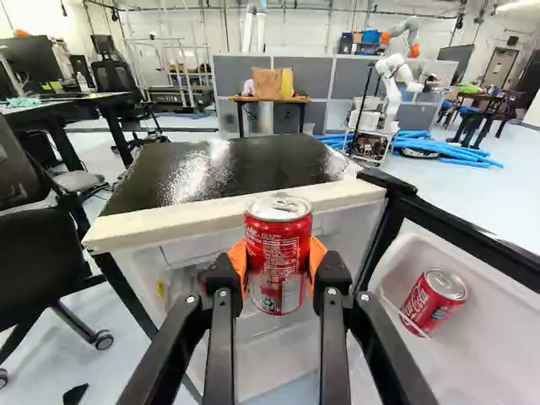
The span of the red can at (278, 219) from edge to edge is 49 millimetres.
The estimated length of the red can at (278, 219) is 107 millimetres.
The distance between the camera and the red can at (278, 219) comes out to 144 millimetres.
The camera is separated from the fridge by 241 millimetres.
